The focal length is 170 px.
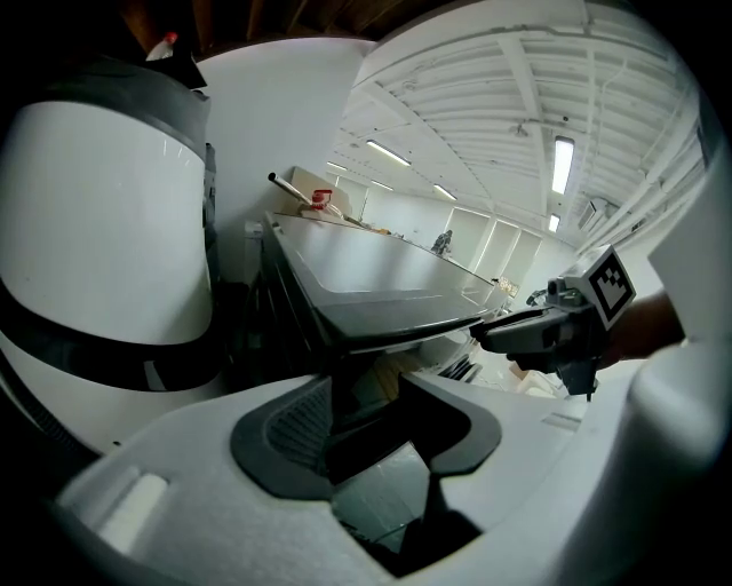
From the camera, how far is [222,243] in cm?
111.9

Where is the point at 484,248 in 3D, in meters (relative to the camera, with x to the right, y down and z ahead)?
(4.045, -1.380, 5.128)

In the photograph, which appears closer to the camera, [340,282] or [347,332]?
[347,332]

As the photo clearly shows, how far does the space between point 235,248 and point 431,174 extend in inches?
204.71

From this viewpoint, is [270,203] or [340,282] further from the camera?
[270,203]

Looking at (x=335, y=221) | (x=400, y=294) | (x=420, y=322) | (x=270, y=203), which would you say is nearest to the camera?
(x=420, y=322)

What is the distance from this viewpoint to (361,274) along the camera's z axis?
0.166 meters

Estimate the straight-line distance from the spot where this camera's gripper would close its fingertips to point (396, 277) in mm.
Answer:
108

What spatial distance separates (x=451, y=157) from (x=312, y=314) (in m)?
4.302

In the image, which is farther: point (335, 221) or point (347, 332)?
point (335, 221)

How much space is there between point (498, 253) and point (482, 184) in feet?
8.127

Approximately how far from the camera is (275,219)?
0.373 m

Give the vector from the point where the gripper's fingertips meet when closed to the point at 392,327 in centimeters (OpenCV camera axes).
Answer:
(1.0, -2.8, 0.1)

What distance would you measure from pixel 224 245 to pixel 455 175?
5.021 m

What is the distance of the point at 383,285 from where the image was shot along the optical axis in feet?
0.511

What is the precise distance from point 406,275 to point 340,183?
23.792ft

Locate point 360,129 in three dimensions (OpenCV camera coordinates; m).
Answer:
(-0.088, -3.359, 2.875)

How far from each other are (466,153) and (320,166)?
2.999m

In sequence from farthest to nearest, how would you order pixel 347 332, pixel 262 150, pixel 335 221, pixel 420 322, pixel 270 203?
pixel 270 203
pixel 262 150
pixel 335 221
pixel 420 322
pixel 347 332

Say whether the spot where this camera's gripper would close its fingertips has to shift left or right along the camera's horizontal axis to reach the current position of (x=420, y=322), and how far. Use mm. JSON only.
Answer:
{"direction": "right", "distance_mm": 33}

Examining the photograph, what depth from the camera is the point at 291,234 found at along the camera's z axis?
239 millimetres

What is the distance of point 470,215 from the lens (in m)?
5.261

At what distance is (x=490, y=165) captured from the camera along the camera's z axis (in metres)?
2.466

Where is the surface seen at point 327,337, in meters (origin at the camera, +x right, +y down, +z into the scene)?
(-0.022, 0.028, 0.098)

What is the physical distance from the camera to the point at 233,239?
3.825ft

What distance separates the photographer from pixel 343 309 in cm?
11.4
